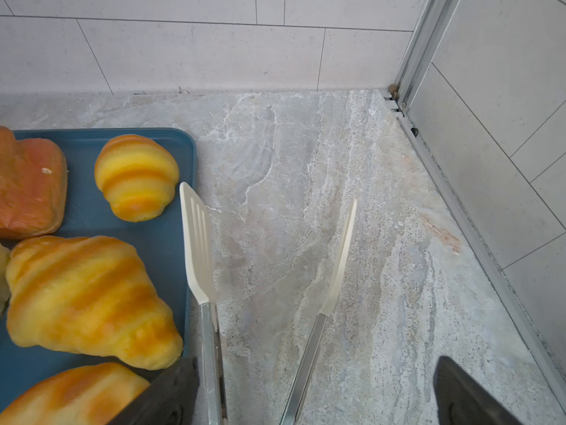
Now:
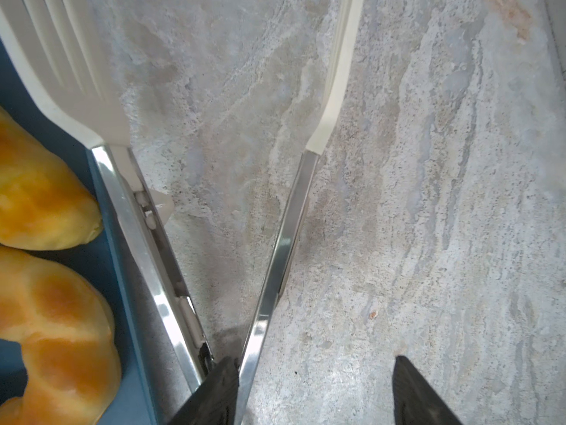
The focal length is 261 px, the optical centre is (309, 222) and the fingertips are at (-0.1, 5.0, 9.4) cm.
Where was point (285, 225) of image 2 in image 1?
[302, 367]
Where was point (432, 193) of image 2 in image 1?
[411, 352]
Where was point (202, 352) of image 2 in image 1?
out of view
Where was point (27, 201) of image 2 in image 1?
[151, 333]
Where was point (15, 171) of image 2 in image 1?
[153, 314]
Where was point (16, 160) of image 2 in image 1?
[155, 308]
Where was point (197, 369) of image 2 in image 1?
out of view
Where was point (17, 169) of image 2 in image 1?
[154, 313]
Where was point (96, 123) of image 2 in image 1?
[206, 290]
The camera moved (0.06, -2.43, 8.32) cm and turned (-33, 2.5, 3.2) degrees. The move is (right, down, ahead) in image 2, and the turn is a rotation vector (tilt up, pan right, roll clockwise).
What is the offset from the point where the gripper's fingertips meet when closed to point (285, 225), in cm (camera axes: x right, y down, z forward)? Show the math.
In image 1: (302, 367)
Lens distortion: small, but non-square pixels can throw off triangulation
Depth ~ 12.1 cm
Right of the camera = (x - centre x) * depth / focal length = (285 - 309) * 12.1 / 261 = -1.1 cm
Down from the camera = (y - centre y) * depth / focal length = (225 - 222) * 12.1 / 261 = 0.1 cm
Offset = (right, down, depth) - fingertips = (-1.1, 0.1, 12.1) - (-0.1, 5.0, 9.4) = (-1.0, -4.9, 2.7) cm
Between the fingers? no
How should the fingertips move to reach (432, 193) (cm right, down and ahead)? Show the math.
In image 1: (411, 352)
Lens distortion: small
Without the rotation = (411, 352) rotated by (33, -2.5, -3.2) degrees = (391, 187)
Shift in x = 391 - 432 = -41 px
Pixels from centre = 391 - 309 = 82 px
Depth = (focal length * move right - pixels from centre * move ahead) / shift = (261 * 0.06 - 82 * 8.32) / (-41) = (15.66 - 682.24) / (-41) = -666.58 / (-41) = 16.3 cm
Right of the camera = (x - centre x) * depth / focal length = (432 - 309) * 16.3 / 261 = 7.7 cm
Down from the camera = (y - centre y) * depth / focal length = (193 - 222) * 16.3 / 261 = -1.8 cm
Offset = (right, down, depth) - fingertips = (7.7, -1.8, 16.3) - (-0.1, 5.0, 9.4) = (7.8, -6.8, 6.9) cm
Between the fingers? no
